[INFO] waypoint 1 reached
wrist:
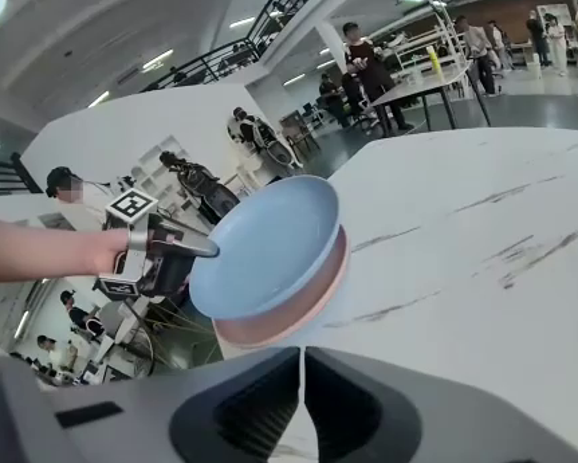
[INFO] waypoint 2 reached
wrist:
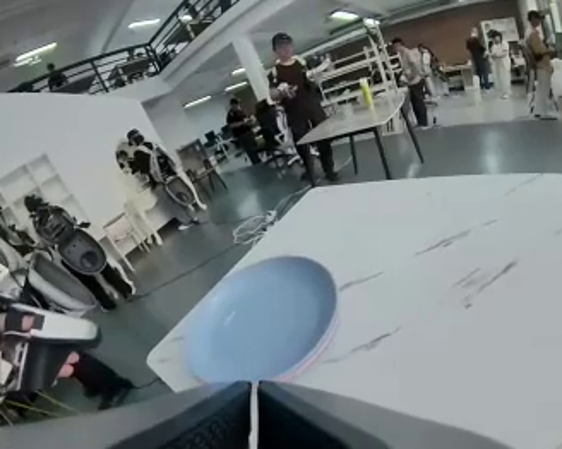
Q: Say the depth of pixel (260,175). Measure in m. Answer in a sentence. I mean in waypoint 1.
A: The camera is separated from pixel (260,175) by 4.06 meters.
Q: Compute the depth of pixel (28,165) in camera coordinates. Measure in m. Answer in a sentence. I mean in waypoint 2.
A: Looking through the camera, pixel (28,165) is about 2.55 meters away.
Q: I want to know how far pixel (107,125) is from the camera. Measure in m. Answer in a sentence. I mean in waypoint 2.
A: Pixel (107,125) appears at a camera distance of 3.53 meters.
